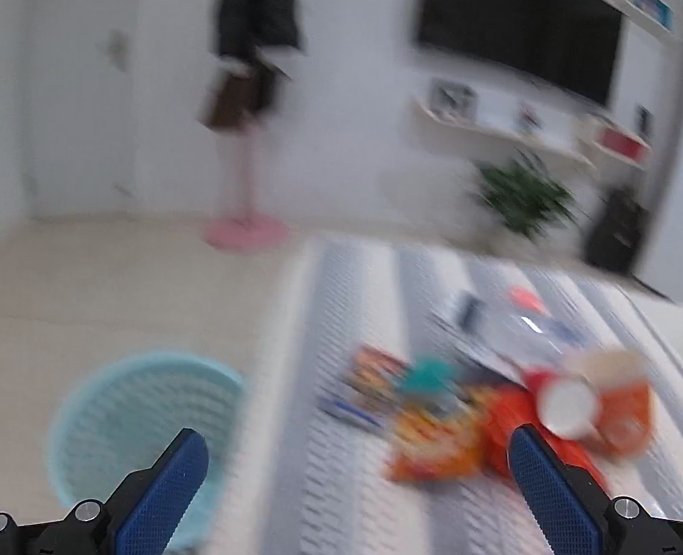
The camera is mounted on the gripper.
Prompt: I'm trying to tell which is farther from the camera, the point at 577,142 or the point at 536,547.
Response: The point at 577,142 is the farther one.

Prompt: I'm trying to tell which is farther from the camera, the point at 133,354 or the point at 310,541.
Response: The point at 133,354 is the farther one.

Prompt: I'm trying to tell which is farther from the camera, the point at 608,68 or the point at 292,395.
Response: The point at 608,68 is the farther one.

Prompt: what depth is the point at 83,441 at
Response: 35.3 cm from the camera.

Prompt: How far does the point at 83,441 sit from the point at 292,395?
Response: Around 29.4 cm.

